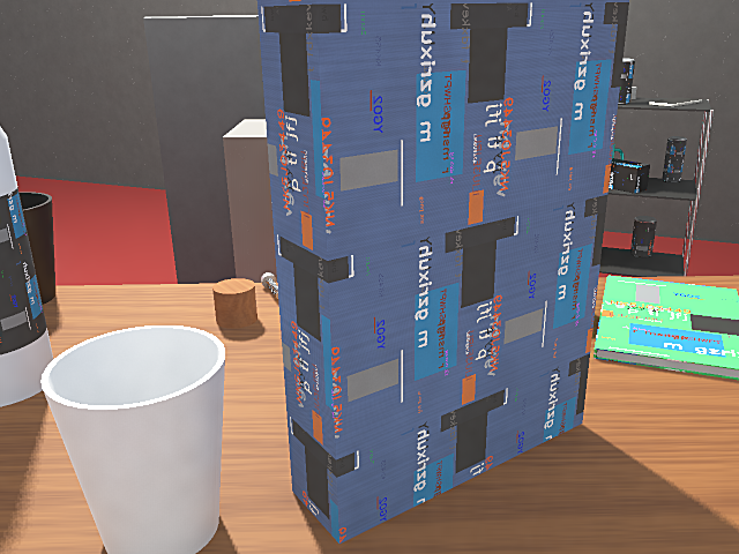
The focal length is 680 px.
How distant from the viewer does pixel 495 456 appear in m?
0.41

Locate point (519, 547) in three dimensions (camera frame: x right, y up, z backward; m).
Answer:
(0.078, -0.141, -0.353)

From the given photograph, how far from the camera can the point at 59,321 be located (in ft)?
2.07

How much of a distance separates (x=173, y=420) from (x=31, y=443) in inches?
7.79

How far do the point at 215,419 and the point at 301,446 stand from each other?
0.186 feet

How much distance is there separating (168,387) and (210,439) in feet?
0.20

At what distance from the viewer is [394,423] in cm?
35.4

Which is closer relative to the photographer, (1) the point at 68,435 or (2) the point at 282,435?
(1) the point at 68,435

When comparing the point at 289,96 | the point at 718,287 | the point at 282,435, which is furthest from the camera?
the point at 718,287

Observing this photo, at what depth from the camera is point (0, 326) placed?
477mm

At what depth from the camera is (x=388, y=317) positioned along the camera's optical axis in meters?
0.33

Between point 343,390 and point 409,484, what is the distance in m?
0.08

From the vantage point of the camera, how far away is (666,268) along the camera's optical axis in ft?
6.75

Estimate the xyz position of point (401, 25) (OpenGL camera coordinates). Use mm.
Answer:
(13, 106, -287)

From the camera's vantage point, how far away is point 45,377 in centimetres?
32.3

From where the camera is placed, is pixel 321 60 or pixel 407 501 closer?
pixel 321 60

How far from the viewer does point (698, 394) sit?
1.611ft
